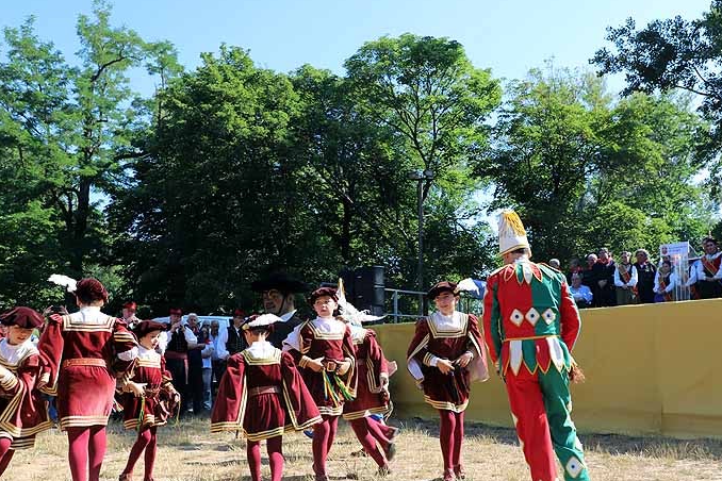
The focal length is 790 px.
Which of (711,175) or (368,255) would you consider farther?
(368,255)

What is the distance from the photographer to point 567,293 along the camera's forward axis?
231 inches

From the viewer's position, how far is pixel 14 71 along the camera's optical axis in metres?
32.1

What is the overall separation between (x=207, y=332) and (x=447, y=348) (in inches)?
366

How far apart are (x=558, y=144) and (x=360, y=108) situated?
7.72m

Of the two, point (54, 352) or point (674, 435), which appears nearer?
point (54, 352)

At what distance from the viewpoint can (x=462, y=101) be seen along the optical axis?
31098mm

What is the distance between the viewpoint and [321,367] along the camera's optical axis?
6.69 metres

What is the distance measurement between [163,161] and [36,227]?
5.36m

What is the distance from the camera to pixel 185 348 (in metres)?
14.1

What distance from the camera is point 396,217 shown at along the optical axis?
31954 millimetres

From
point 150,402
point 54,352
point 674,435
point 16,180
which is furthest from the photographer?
point 16,180

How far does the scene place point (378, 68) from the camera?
3062 cm

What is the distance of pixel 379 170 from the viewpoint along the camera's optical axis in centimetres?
3128

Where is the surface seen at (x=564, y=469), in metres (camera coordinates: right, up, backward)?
(1.46, -1.64, -5.51)

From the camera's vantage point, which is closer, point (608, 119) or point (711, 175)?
point (711, 175)

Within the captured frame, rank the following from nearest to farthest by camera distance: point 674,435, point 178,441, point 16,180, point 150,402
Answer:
point 150,402
point 674,435
point 178,441
point 16,180

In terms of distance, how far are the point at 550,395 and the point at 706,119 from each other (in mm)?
21851

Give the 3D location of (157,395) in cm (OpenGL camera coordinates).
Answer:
(-196, -149, -752)

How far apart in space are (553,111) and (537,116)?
652mm

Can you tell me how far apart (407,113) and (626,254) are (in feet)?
60.8

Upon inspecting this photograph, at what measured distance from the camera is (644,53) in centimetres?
2473

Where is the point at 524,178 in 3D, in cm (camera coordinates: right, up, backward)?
(640, 243, -3073)
